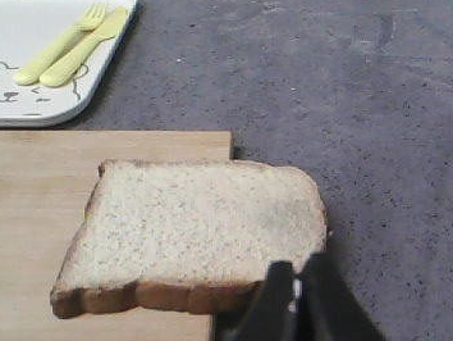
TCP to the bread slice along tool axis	20 cm.
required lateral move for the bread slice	Left.
